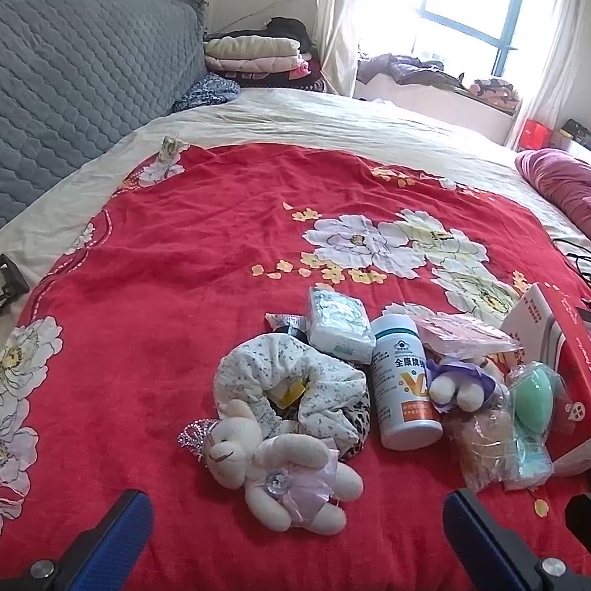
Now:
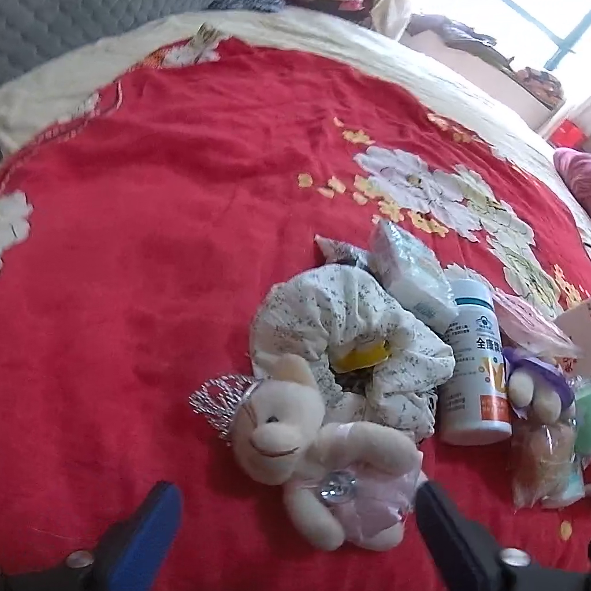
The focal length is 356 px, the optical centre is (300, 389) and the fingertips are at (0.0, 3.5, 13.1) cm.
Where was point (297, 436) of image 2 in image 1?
[237, 448]
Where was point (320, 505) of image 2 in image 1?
[268, 497]
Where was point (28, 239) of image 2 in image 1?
[63, 351]
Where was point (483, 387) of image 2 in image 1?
[403, 396]
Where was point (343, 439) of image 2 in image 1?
[270, 447]
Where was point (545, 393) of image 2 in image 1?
[464, 387]
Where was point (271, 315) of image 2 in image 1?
[221, 378]
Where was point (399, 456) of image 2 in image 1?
[310, 452]
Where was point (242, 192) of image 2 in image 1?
[210, 292]
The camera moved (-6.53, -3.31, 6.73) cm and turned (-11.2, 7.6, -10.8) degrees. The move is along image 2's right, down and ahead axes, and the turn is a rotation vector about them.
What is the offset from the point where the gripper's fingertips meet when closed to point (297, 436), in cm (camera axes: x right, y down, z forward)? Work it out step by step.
Match in image 1: (237, 448)
Lens distortion: small
Corrected for the turn = (237, 448) rotated by (11.2, -7.6, 10.8) degrees = (184, 361)
Disparity in x = 184 − 297 = -113 px
Pixels from centre = 184 − 300 = -116 px
Depth = (focal length × move right − pixels from centre × move ahead) ÷ disparity = (356 × (-6.53) − (-116) × 6.73) ÷ (-113) = (-2324.68 − (-780.68)) ÷ (-113) = -1544 ÷ (-113) = 13.7 cm
Right of the camera = (x − centre x) × depth ÷ focal length = (297 − 300) × 13.7 ÷ 356 = -0.1 cm
Down from the camera = (y − centre y) × depth ÷ focal length = (436 − 389) × 13.7 ÷ 356 = 1.8 cm
Offset = (right, down, depth) − fingertips = (-0.1, 1.8, 13.7) − (0.0, 3.5, 13.1) = (-0.1, -1.7, 0.6) cm
Between the fingers? maybe
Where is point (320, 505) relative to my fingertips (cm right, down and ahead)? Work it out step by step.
Match in image 1: (268, 497)
Lens distortion: small
Corrected for the turn = (268, 497) rotated by (11.2, -7.6, 10.8) degrees = (209, 414)
Disparity in x = 209 − 320 = -111 px
Pixels from centre = 209 − 300 = -91 px
Depth = (focal length × move right − pixels from centre × move ahead) ÷ disparity = (356 × (-6.53) − (-91) × 6.73) ÷ (-111) = (-2324.68 − (-612.43)) ÷ (-111) = -1712.25 ÷ (-111) = 15.4 cm
Right of the camera ≈ 0.9 cm
Down from the camera ≈ 5.2 cm
Offset = (right, down, depth) − fingertips = (0.9, 5.2, 15.4) − (0.0, 3.5, 13.1) = (0.9, 1.7, 2.3) cm
Between the fingers? no
